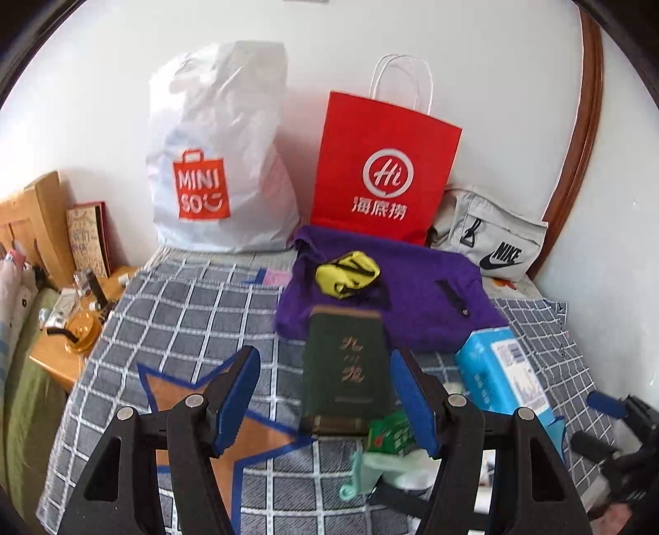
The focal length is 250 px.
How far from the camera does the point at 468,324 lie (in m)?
0.36

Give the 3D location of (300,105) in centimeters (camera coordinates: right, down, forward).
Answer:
(-4.7, -33.9, 38.5)

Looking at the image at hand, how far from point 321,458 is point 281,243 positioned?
12.62 inches

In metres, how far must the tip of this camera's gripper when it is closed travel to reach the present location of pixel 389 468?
0.12

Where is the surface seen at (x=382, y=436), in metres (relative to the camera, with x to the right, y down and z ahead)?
(0.044, 0.118, 0.171)

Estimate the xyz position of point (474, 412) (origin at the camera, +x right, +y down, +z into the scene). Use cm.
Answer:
(4.9, 4.1, 6.5)

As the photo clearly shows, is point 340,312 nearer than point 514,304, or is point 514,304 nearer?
point 340,312

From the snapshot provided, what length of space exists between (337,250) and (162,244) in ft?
1.03

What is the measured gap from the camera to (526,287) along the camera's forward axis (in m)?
0.52

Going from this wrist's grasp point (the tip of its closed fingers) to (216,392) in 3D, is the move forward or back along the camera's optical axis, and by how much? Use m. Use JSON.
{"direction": "back", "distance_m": 0.052}

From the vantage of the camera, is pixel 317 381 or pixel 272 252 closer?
pixel 317 381

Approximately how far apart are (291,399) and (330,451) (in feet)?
0.22

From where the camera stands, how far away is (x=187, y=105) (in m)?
0.21

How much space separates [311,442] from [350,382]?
0.252 feet

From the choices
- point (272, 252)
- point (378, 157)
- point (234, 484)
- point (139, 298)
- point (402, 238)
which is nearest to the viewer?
point (234, 484)

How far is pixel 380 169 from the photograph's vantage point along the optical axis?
1.214 ft

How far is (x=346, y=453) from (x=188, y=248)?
0.38m

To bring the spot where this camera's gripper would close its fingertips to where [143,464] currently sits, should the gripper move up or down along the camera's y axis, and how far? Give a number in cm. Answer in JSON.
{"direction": "down", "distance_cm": 2.2}

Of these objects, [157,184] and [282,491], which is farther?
[157,184]

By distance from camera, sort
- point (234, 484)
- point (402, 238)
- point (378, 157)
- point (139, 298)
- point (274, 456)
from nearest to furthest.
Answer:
point (234, 484)
point (274, 456)
point (139, 298)
point (378, 157)
point (402, 238)

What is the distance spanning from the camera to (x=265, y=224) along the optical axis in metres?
0.37

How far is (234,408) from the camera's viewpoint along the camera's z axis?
0.08 metres

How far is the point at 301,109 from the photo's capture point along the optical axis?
39.0 centimetres

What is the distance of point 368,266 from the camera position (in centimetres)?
39.3

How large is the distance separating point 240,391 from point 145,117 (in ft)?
1.96

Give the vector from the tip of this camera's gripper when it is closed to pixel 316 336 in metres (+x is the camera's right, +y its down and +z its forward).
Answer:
(-0.008, 0.013, 0.105)

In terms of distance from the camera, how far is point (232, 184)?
0.29m
